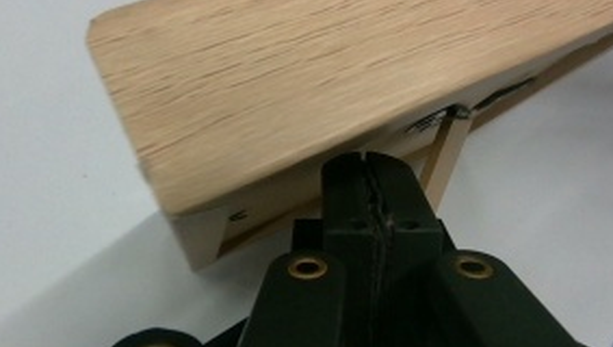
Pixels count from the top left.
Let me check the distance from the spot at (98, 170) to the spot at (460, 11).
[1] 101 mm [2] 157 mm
2
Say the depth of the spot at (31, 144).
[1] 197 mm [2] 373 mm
1
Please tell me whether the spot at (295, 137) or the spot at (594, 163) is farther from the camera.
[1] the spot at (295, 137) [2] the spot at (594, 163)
2
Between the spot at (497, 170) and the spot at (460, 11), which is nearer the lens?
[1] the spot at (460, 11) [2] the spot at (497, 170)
1
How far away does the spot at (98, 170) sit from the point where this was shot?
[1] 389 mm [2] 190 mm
2
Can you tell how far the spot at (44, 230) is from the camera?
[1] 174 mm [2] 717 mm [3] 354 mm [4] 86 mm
1
